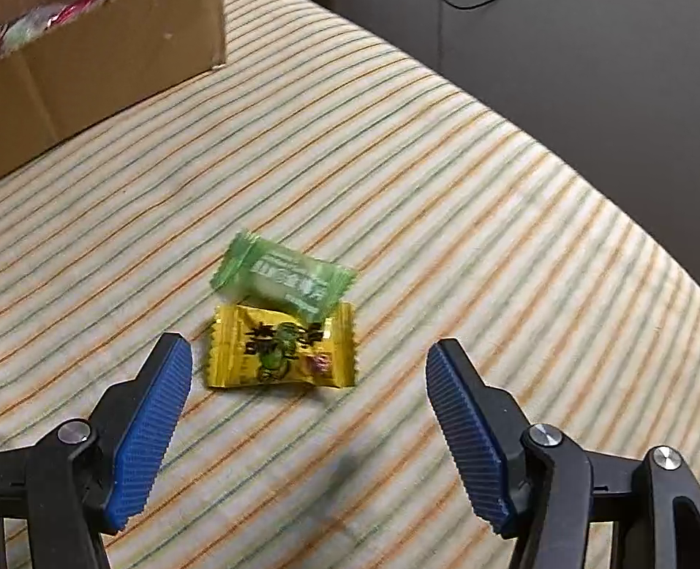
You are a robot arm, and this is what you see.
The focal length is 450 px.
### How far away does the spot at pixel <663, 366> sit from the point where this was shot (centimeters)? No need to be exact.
16

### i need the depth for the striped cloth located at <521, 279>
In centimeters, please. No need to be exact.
17

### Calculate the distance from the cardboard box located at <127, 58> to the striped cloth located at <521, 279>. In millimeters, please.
195

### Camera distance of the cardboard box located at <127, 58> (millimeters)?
166

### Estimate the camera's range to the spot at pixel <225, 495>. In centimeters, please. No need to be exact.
12

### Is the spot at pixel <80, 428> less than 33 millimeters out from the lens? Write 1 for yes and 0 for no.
0

